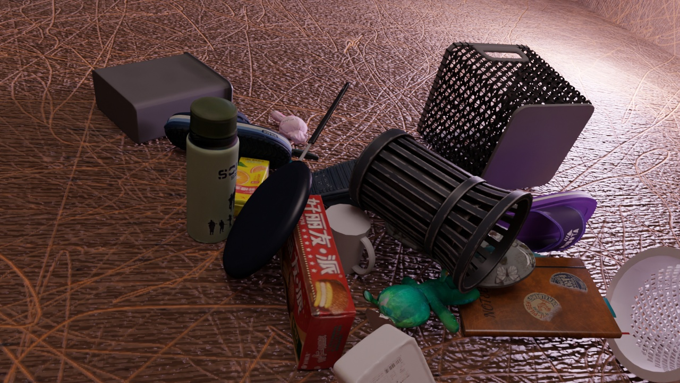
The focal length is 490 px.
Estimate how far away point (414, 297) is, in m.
0.690
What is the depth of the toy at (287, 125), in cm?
109.4
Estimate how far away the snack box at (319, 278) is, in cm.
69.6
